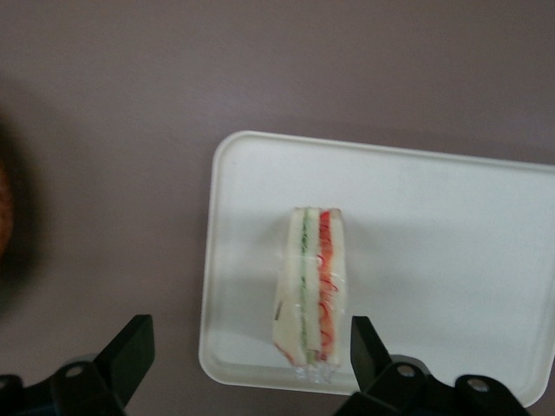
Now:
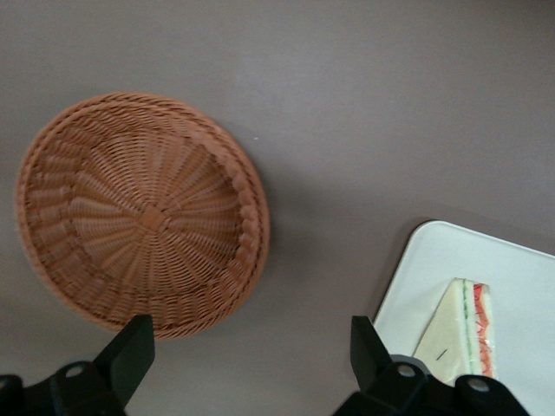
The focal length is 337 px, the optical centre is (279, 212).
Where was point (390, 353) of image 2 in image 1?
[244, 328]
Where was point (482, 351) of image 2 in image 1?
[322, 291]
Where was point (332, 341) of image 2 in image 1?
[165, 325]
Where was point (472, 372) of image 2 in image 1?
[303, 322]
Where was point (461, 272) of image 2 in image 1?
[302, 197]
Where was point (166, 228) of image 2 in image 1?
out of view
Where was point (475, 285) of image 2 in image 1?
[322, 212]
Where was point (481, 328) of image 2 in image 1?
[324, 261]
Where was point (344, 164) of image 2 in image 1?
[108, 84]
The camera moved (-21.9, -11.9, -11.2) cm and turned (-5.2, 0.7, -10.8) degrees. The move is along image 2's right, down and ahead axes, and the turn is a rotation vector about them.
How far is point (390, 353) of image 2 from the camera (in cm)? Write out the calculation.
Same point in image 1: (244, 328)
Lens distortion: small
Corrected for the turn = (244, 328) rotated by (5.2, -0.7, 10.8) degrees = (223, 286)
Shift in x = 223 - 390 = -167 px
Pixels from centre = 223 - 279 = -56 px
Depth = (focal length · move right - pixels from centre · move ahead) / shift = (337 · (-21.9) - (-56) · (-11.2)) / (-167) = (-7380.3 - 627.2) / (-167) = -8007.5 / (-167) = 47.9 cm
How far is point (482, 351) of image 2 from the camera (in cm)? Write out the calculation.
Same point in image 1: (322, 291)
Lens distortion: small
Corrected for the turn = (322, 291) rotated by (5.2, -0.7, 10.8) degrees = (305, 266)
Shift in x = 305 - 482 = -177 px
Pixels from centre = 305 - 279 = 26 px
Depth = (focal length · move right - pixels from centre · move ahead) / shift = (337 · (-21.9) - 26 · (-11.2)) / (-177) = (-7380.3 - (-291.2)) / (-177) = -7089.1 / (-177) = 40.1 cm
